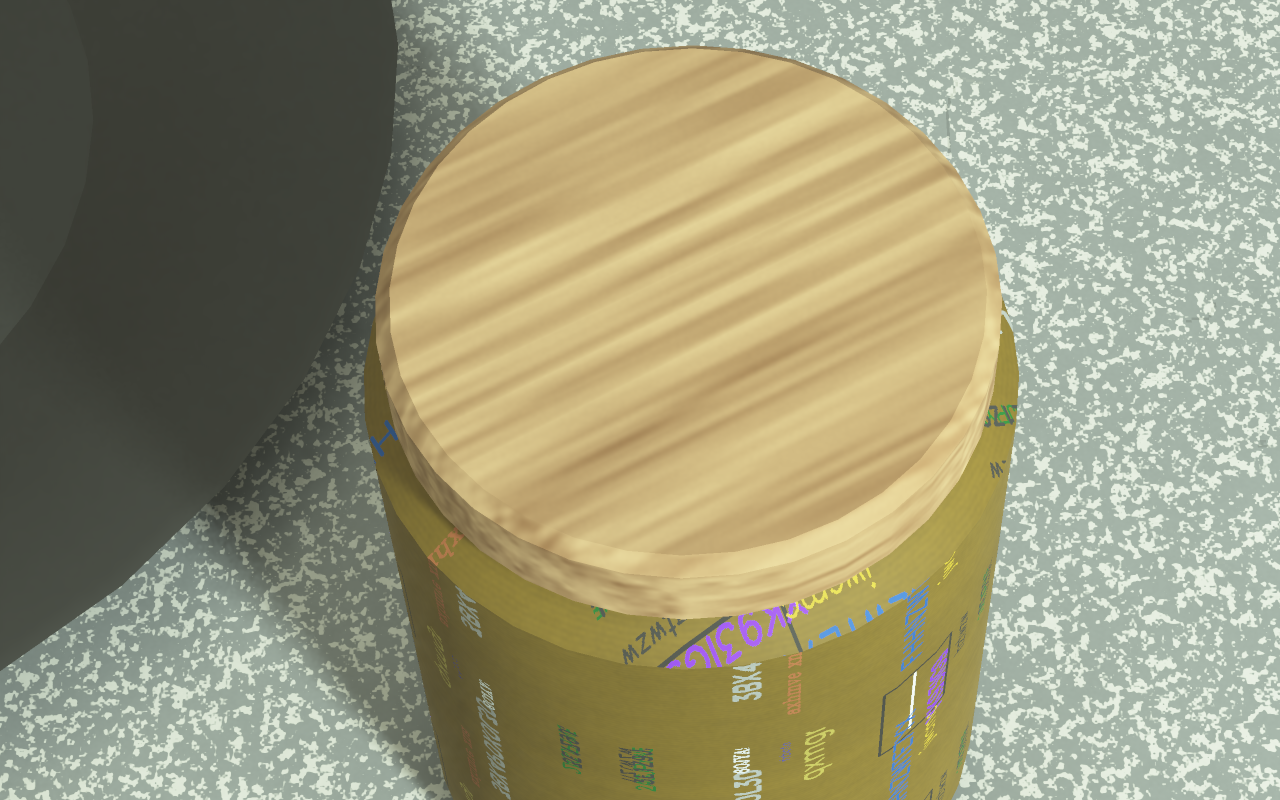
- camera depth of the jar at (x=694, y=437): 0.37 metres
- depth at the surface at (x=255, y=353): 0.51 metres
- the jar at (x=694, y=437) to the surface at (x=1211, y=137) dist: 0.20 metres
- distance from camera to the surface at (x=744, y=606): 0.37 metres
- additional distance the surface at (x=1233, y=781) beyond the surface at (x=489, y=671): 0.08 metres
